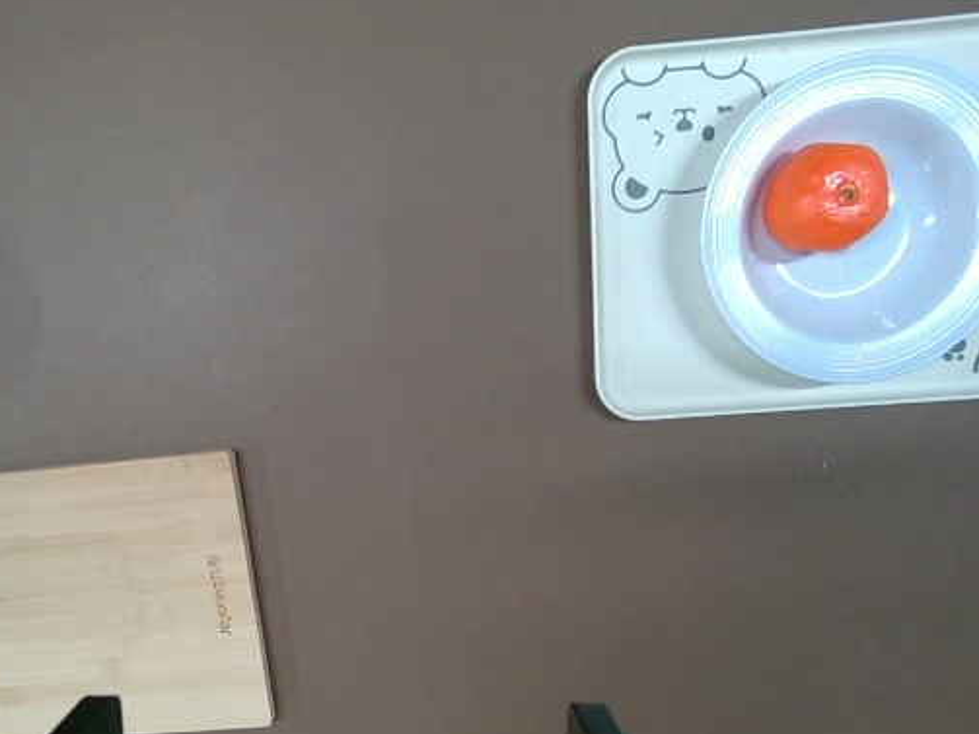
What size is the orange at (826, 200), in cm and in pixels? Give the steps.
Actual span ≈ 7.1 cm
Edge pixels: (826, 143), (826, 250)
Span in the image = 250 - 143 = 107 px
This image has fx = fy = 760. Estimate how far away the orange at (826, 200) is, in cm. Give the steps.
Distance = focal length * actual span / span in the image = 760 * 7.1 / 107 = 50.4 cm
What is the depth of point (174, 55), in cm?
55.4
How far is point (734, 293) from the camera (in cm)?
56.1
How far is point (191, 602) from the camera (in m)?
0.621
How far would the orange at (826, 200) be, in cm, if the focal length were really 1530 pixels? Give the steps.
Distance = focal length * actual span / span in the image = 1530 * 7.1 / 107 = 101.5 cm
